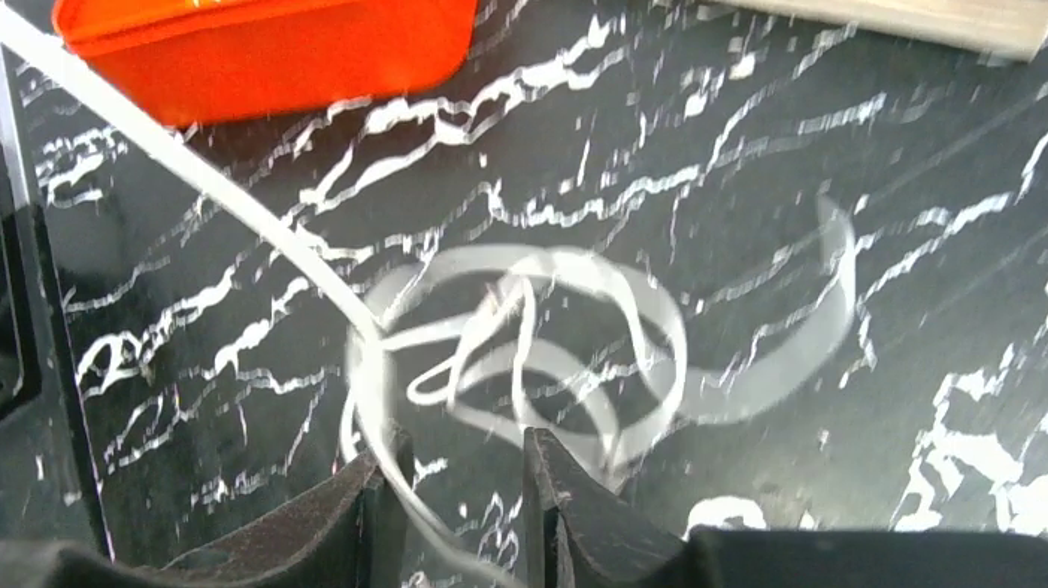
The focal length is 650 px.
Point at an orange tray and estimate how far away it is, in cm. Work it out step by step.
Pixel: (217, 60)
Opposite edges: (88, 63), (460, 63)
Size in the image = 460 - 88 = 372 px
Actual size ≈ 17.2 cm
Depth = focal length × actual size / size in the image = 650 × 17.2 / 372 = 30.1 cm
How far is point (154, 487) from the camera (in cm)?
25.9
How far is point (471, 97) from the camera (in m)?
0.273
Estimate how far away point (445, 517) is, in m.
0.214
